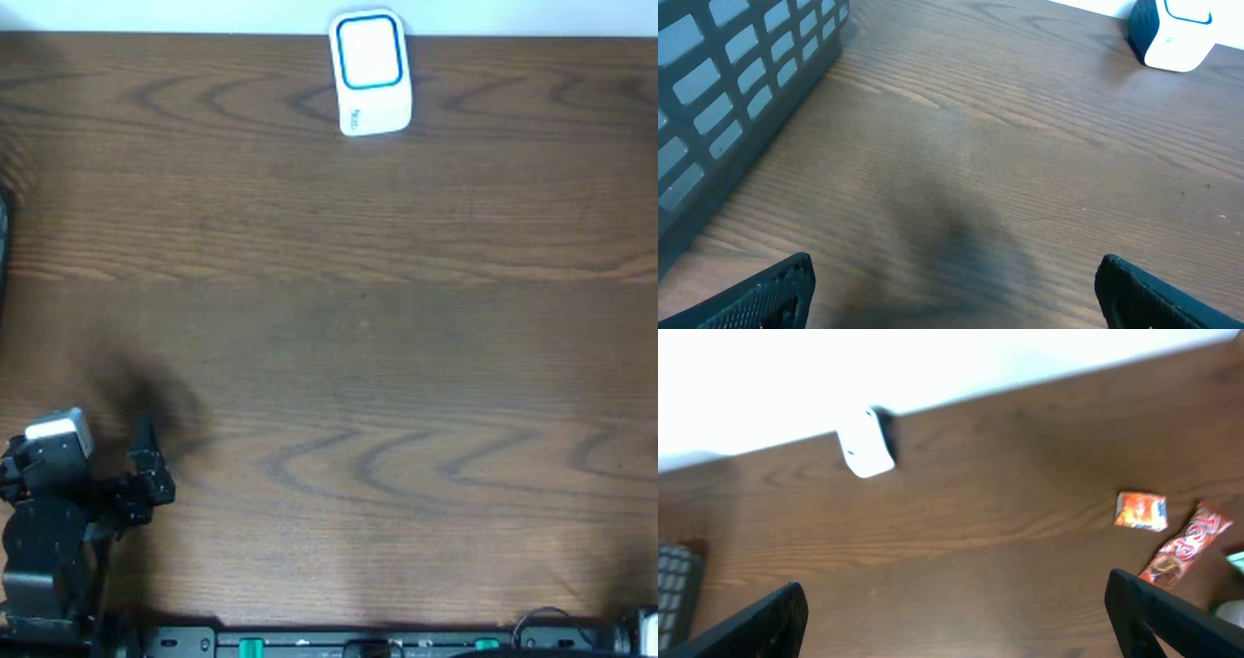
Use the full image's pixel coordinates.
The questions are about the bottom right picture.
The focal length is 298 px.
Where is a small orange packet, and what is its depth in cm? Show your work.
Pixel: (1141, 510)
Edges: (1140, 528), (1145, 493)
Apparent size = √((1145 - 1140)² + (528 - 493)²) = 35 px
Actual size ≈ 6.0 cm
Depth = focal length · actual size / apparent size = 298 · 6.0 / 35 = 51.1 cm
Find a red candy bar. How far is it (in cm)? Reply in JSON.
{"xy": [1187, 543], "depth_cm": 47.0}
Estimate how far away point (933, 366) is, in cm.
57.5
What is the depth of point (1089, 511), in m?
0.537
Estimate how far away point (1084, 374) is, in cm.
65.0
